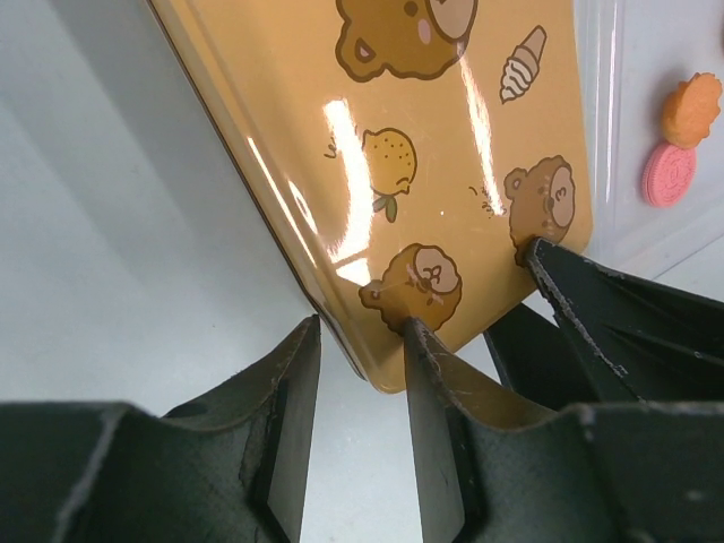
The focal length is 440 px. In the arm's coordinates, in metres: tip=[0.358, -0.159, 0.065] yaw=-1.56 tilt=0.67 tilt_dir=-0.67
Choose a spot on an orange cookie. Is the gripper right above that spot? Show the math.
Orange cookie: pixel (692, 110)
Spot straight below the gripper: (358, 325)
Offset right in the picture ≈ 0.248 m
Offset up in the picture ≈ 0.065 m
Picture right, in the arm's axes = (cos(yaw), sin(yaw)) = (cos(-1.56), sin(-1.56)) = (0.011, -1.000)
Picture up, in the arm's axes = (-sin(yaw), cos(yaw)) = (1.000, 0.011)
Move = offset right · picture right + offset up · picture up = 0.248 · (0.011, -1.000) + 0.065 · (1.000, 0.011) = (0.068, -0.247) m
Target = tip + move = (0.358, -0.159) + (0.068, -0.247) = (0.426, -0.406) m
Distance to move = √(0.068² + (-0.247)²) = 0.256 m
Lined up (within 0.02 m)? 0.256 ≥ 0.02, so no
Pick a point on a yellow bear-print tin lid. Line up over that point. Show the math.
Yellow bear-print tin lid: pixel (403, 135)
Spot straight below the gripper: (358, 325)
Offset right in the picture ≈ 0.017 m
Offset up in the picture ≈ 0.062 m
Picture right, in the arm's axes = (cos(yaw), sin(yaw)) = (cos(-1.56), sin(-1.56)) = (0.011, -1.000)
Picture up, in the arm's axes = (-sin(yaw), cos(yaw)) = (1.000, 0.011)
Move = offset right · picture right + offset up · picture up = 0.017 · (0.011, -1.000) + 0.062 · (1.000, 0.011) = (0.062, -0.016) m
Target = tip + move = (0.358, -0.159) + (0.062, -0.016) = (0.420, -0.175) m
Distance to move = √(0.062² + (-0.016)²) = 0.064 m
Lined up already (within 0.02 m)? 0.064 ≥ 0.02, so no
